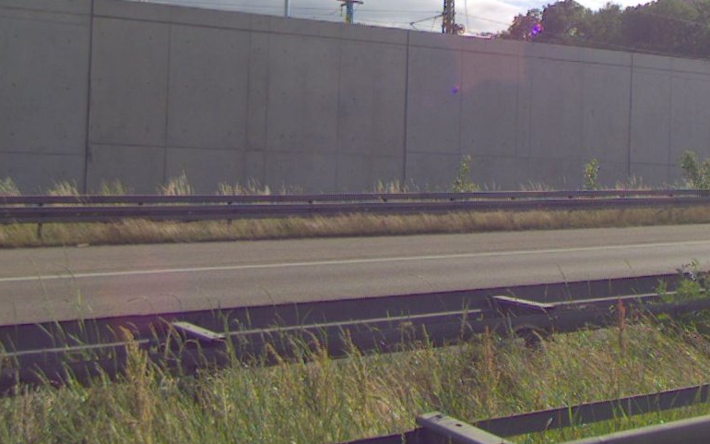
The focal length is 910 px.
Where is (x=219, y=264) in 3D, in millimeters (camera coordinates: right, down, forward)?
(-1934, 569, 13108)

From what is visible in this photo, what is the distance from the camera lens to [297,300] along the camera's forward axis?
998 cm

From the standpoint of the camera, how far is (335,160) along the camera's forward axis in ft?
91.5

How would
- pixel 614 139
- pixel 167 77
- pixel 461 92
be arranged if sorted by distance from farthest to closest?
pixel 614 139
pixel 461 92
pixel 167 77

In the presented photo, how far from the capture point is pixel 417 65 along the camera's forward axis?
29.1 metres

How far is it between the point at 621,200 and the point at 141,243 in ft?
49.8

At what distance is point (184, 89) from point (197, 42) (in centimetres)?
133

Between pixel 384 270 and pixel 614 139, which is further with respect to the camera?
pixel 614 139

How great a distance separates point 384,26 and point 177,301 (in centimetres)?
2010

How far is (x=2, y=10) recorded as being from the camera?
2282 centimetres

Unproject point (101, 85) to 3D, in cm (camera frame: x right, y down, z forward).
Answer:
(-678, -352, 2419)

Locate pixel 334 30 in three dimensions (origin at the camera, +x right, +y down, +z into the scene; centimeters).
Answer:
(-62, -567, 2753)

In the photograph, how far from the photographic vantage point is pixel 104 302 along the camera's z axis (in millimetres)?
9580

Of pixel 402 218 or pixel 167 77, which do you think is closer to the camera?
pixel 402 218

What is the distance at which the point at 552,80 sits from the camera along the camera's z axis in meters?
32.0

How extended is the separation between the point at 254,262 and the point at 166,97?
504 inches

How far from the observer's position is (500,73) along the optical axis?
30801 mm

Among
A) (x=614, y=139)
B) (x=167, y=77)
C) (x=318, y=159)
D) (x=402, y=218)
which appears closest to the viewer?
(x=402, y=218)

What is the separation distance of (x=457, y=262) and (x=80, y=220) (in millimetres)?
8766

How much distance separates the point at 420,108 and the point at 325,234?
37.7 ft

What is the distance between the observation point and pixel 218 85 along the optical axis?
84.6ft

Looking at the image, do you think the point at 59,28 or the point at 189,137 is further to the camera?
the point at 189,137

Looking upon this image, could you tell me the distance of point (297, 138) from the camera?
89.1ft
